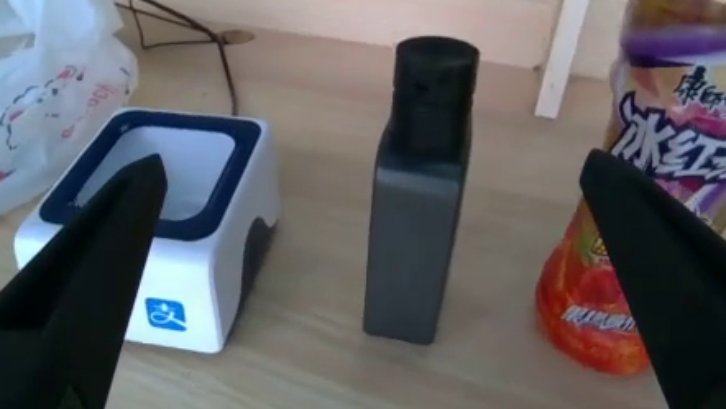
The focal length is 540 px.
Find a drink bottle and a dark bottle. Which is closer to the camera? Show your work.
Drink bottle: at (685, 143), depth ≈ 17.0 cm
Dark bottle: at (419, 209), depth ≈ 19.9 cm
Comparison: 17.0 < 19.9
Closer: drink bottle
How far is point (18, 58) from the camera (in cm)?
34.7
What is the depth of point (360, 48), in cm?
56.1
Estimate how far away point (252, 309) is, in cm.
27.4
